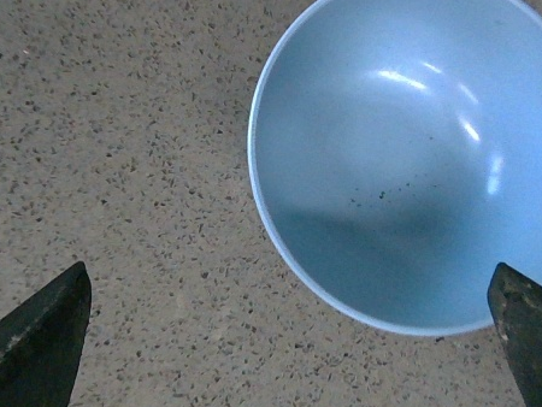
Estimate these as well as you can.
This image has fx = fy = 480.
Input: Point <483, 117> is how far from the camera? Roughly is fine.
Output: 23 cm
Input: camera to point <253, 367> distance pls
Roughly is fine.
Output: 22 cm
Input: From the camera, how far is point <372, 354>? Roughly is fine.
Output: 23 cm
